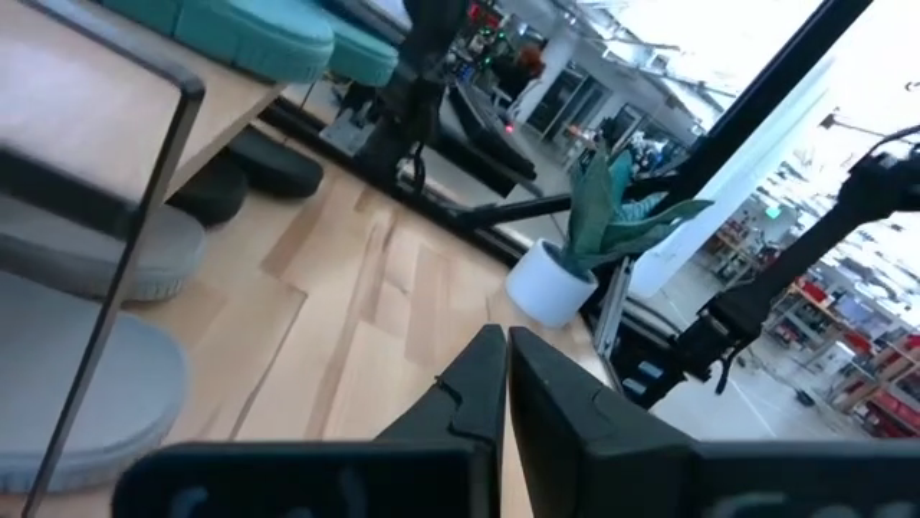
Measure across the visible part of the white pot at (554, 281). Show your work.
Physical size ≈ 9.1 cm
Edges: (518, 262), (578, 307)
Size in pixels = √((578 - 518)² + (307 - 262)²) = 75 px
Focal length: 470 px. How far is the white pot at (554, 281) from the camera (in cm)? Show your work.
Depth = focal length × physical size / size in pixels = 470 × 9.1 / 75 = 57.0 cm
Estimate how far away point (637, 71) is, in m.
3.602
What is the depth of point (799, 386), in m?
3.991
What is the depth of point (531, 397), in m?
0.080
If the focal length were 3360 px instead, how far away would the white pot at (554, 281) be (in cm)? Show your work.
Depth = focal length × physical size / size in pixels = 3360 × 9.1 / 75 = 407.7 cm
